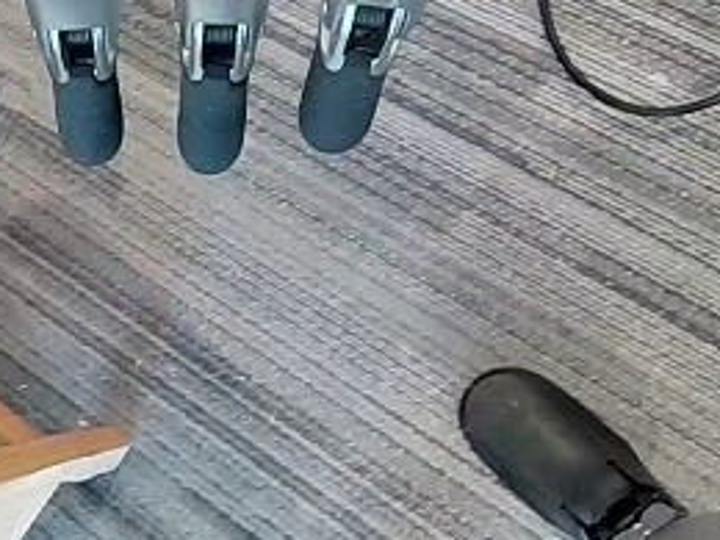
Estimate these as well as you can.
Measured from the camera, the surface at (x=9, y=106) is 65cm away.
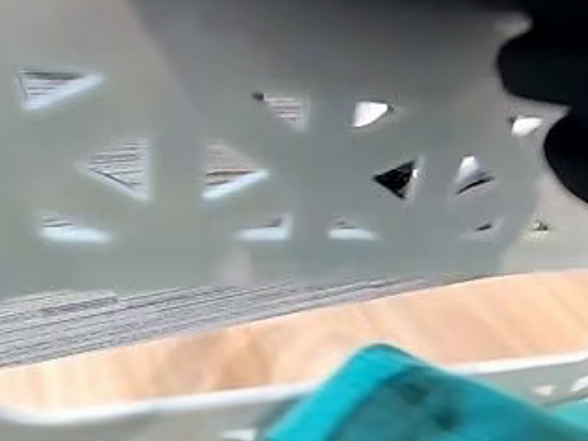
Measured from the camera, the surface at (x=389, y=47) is 7cm away.
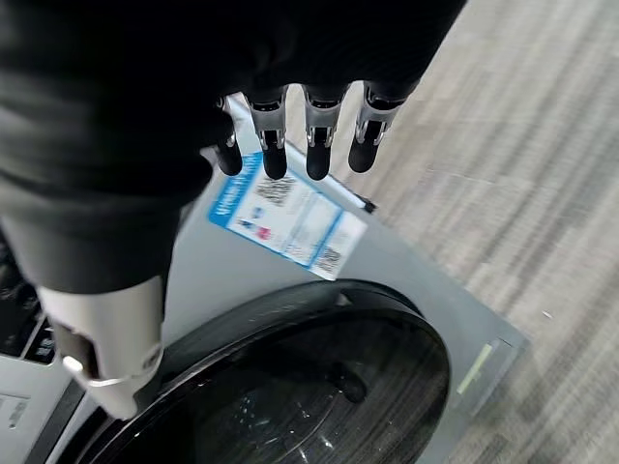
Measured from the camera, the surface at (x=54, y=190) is 5cm away.
